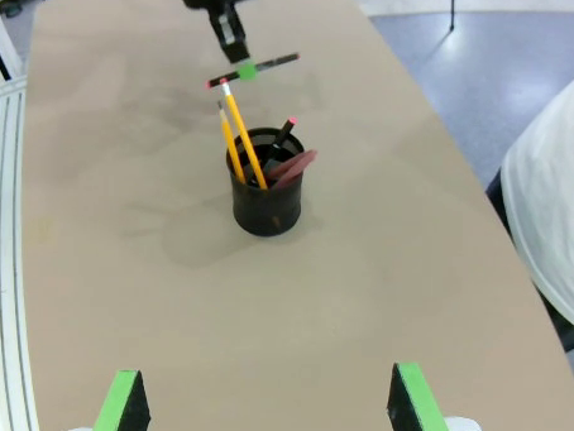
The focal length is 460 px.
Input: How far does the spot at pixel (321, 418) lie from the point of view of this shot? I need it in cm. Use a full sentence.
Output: The camera sees the spot at pixel (321, 418) at a depth of 43.1 centimeters.
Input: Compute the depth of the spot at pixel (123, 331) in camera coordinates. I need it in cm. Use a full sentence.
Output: Relative to the camera, the spot at pixel (123, 331) sits at a depth of 47.1 centimeters.
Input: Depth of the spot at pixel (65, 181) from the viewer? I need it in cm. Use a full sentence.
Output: The depth of the spot at pixel (65, 181) is 57.3 centimeters.
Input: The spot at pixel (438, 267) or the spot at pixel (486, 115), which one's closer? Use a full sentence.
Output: When the spot at pixel (486, 115) and the spot at pixel (438, 267) are compared by distance to the camera, the closer is the spot at pixel (438, 267).
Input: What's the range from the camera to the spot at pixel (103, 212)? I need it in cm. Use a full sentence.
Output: The camera sees the spot at pixel (103, 212) at a depth of 54.8 centimeters.
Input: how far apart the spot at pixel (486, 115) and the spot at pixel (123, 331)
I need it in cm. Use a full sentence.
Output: Going straight from the spot at pixel (486, 115) to the spot at pixel (123, 331) covers 196.2 centimeters.
